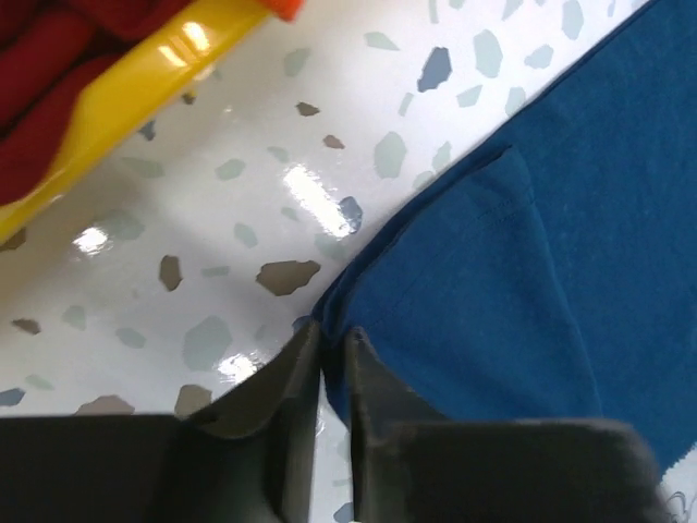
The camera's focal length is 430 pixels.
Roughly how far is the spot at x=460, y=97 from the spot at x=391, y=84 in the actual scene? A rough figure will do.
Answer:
3 centimeters.
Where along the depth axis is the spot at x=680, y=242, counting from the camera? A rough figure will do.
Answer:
25 centimeters.
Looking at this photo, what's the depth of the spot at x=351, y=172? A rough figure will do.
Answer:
18 centimeters.
